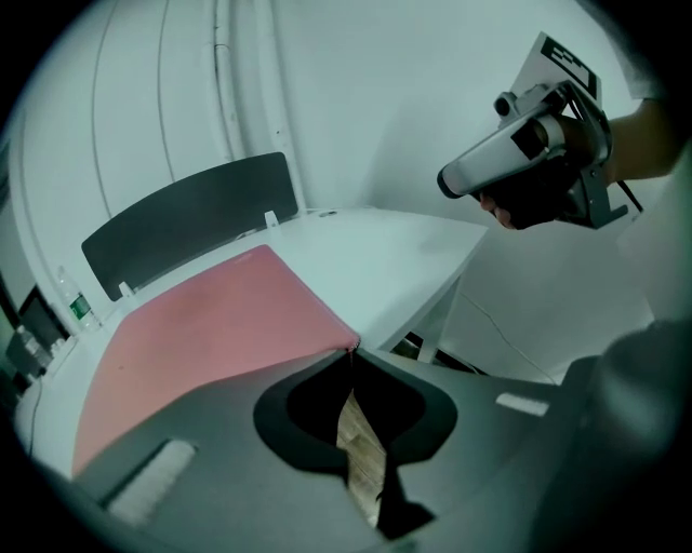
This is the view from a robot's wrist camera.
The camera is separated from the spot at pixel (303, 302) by 18 centimeters.
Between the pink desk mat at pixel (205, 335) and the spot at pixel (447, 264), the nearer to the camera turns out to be the pink desk mat at pixel (205, 335).
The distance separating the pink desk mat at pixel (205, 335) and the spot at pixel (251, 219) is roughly 47 centimeters.
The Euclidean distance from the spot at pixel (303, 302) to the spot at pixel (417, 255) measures 18 centimeters.
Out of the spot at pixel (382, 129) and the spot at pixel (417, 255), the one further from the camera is the spot at pixel (382, 129).
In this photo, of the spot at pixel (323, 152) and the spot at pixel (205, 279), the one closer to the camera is the spot at pixel (205, 279).
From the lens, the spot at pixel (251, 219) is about 50 centimeters away.
